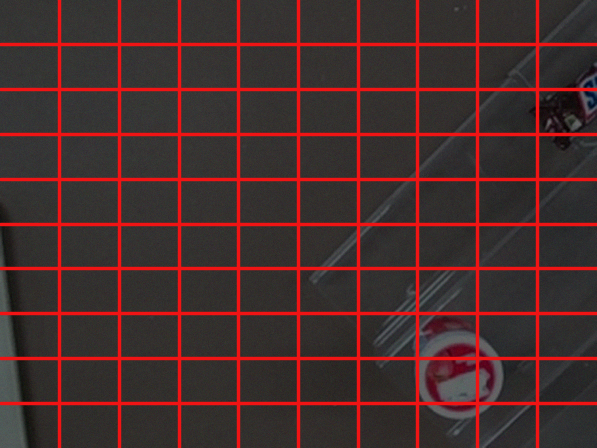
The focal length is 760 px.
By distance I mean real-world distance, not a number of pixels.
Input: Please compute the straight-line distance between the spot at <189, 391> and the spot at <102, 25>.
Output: Somewhere around 30.1 centimeters.
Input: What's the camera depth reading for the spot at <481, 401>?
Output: Somewhere near 41.2 centimeters.
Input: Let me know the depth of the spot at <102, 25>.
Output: 63.0 centimeters, roughly.
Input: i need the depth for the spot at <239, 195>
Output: Depth: 62.5 centimeters.
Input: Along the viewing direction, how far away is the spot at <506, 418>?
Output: Around 56.5 centimeters.
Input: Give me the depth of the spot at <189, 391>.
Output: I'd say 64.1 centimeters.
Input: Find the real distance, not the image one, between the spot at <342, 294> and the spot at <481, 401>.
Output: My estimate is 22.3 centimeters.
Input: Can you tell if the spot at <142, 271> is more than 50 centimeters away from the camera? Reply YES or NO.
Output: YES
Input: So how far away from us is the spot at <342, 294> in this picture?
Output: Looks like 62.0 centimeters.
